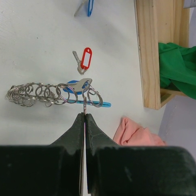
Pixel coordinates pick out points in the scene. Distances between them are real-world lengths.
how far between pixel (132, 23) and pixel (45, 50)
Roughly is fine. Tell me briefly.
Around 271 mm.

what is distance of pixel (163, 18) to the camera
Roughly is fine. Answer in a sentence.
It's 534 mm away.

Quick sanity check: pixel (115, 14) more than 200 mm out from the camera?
Yes.

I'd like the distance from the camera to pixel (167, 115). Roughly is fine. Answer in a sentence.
It's about 665 mm away.

